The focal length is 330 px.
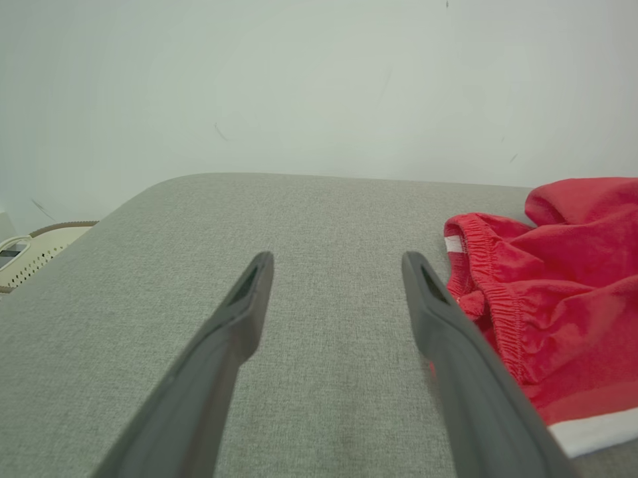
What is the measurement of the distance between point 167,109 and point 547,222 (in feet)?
1.989

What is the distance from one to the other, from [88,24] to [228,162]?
12.50 inches

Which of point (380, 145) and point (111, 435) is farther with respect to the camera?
point (380, 145)

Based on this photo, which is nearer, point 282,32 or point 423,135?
point 282,32

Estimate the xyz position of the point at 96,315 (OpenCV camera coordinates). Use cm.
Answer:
(-15.7, 5.4, 23.3)

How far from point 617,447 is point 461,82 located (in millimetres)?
524

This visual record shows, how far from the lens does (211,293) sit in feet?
0.798

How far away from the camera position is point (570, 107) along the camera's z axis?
51.9cm

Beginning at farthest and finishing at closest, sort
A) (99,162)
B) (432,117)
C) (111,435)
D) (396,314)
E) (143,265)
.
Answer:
(99,162) → (432,117) → (143,265) → (396,314) → (111,435)

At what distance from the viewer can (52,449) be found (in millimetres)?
160

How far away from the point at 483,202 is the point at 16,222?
0.948 meters

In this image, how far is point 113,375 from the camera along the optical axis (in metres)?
0.193

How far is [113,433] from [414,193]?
0.349m

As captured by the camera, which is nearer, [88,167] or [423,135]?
[423,135]

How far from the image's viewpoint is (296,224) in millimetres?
322

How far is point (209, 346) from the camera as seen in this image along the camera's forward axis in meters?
0.073

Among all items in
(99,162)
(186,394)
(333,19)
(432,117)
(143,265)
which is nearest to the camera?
(186,394)

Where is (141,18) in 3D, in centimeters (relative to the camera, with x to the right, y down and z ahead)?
(-29.1, -36.0, 51.5)

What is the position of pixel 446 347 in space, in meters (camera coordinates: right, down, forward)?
(0.029, 0.024, 0.072)

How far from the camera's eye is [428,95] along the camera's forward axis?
53.2 cm

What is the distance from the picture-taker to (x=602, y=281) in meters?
0.200

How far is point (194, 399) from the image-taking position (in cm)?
6.2

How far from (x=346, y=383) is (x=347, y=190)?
25.3 centimetres
